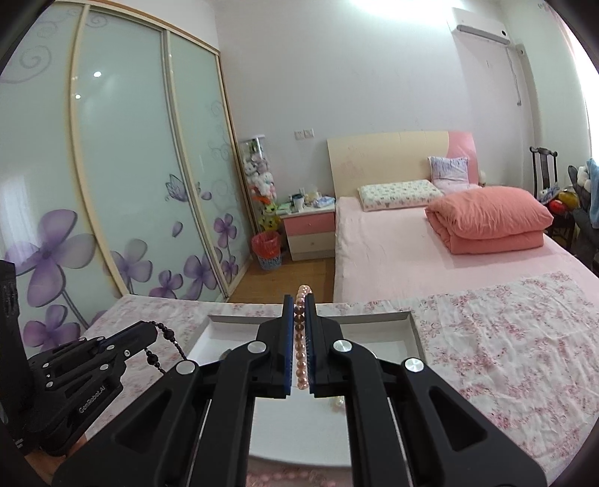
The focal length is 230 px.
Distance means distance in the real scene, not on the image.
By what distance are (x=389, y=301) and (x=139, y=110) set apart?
1495mm

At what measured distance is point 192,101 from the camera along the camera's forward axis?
1.41 meters

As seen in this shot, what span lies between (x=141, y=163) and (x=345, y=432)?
1.40 metres

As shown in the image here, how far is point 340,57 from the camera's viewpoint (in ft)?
5.21

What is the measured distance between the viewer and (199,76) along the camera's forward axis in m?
1.45

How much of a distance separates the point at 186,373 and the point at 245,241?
2188mm

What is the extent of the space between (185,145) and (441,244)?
169.0 centimetres

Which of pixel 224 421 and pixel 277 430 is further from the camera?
pixel 277 430

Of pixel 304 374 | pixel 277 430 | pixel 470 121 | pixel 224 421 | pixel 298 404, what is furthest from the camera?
pixel 470 121

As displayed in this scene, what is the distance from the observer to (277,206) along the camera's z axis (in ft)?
7.08

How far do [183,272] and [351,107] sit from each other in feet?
6.28

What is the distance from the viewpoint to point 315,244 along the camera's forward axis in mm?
2018

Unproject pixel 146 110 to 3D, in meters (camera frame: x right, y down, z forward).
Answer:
(-0.916, -0.794, 0.986)

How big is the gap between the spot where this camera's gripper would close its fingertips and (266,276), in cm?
188.0

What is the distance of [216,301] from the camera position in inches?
64.98

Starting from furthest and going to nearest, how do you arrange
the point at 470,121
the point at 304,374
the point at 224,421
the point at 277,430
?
the point at 470,121, the point at 277,430, the point at 304,374, the point at 224,421

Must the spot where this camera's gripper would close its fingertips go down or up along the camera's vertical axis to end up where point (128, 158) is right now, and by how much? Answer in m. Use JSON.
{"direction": "up", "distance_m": 0.484}

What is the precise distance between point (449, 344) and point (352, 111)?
206.9cm

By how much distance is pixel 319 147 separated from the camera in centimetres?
200.5

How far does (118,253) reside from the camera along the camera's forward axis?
85.1 centimetres

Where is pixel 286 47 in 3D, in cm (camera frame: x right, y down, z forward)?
(-11.7, -186.8, 160.8)

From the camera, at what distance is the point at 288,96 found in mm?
1840

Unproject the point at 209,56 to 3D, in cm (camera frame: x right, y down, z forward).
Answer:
(-86.3, -179.1, 153.9)

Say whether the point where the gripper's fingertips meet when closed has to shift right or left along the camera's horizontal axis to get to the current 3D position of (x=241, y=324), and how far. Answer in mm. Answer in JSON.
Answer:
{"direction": "left", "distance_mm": 95}

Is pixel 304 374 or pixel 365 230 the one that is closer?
pixel 304 374

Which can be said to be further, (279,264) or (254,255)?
(254,255)

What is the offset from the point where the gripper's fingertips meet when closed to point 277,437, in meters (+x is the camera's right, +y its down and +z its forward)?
(-0.024, 0.176, 0.056)
